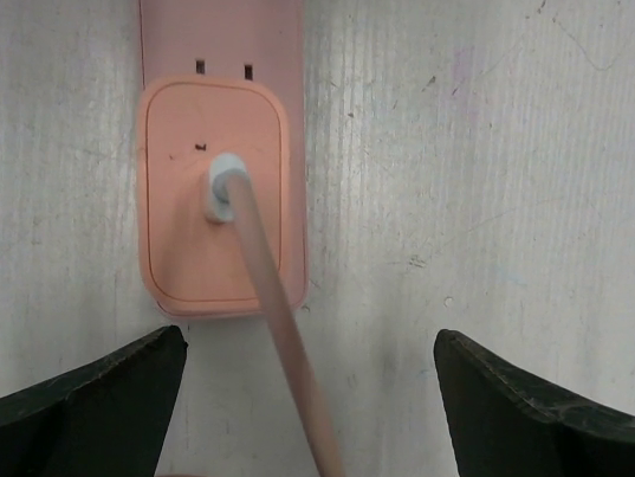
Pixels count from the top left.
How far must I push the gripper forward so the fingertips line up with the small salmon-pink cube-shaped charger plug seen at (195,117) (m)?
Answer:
0.029
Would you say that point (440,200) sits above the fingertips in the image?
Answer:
yes
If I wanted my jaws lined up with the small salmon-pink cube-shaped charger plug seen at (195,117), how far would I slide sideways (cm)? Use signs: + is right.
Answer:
-2.9
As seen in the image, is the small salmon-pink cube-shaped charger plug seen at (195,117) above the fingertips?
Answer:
yes
